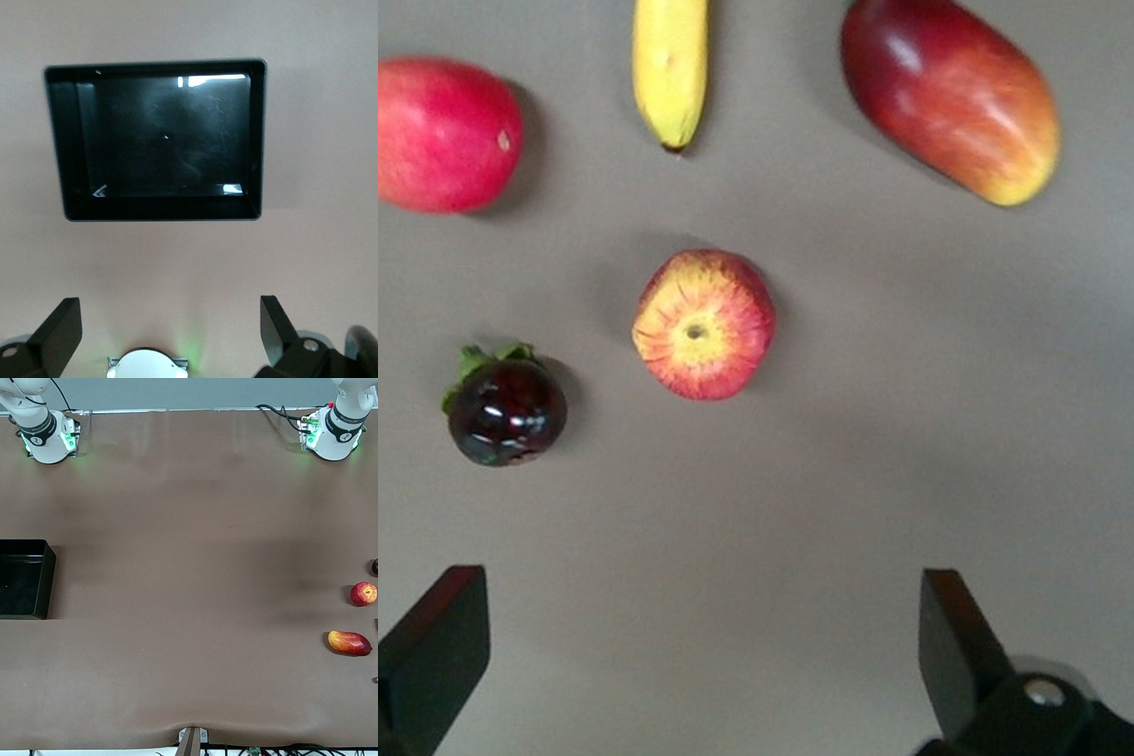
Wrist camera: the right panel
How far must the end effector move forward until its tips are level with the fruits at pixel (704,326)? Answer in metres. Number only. 0.186
